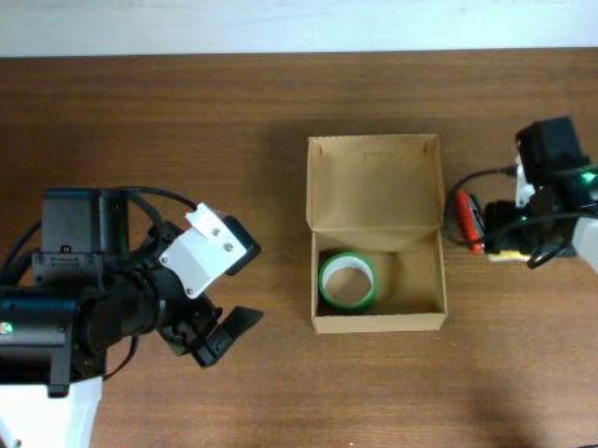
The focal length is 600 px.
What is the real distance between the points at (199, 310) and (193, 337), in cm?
2.7
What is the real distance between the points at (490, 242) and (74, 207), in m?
0.490
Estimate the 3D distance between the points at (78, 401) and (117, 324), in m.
0.065
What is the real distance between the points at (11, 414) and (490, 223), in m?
0.553
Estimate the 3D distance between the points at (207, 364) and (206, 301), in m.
0.069
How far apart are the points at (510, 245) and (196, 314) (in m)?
0.385
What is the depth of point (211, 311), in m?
0.536
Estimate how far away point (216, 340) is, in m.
0.560
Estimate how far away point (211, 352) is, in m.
0.563
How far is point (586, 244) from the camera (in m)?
0.546
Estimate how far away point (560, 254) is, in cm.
73.0
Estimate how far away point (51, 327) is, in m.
0.384
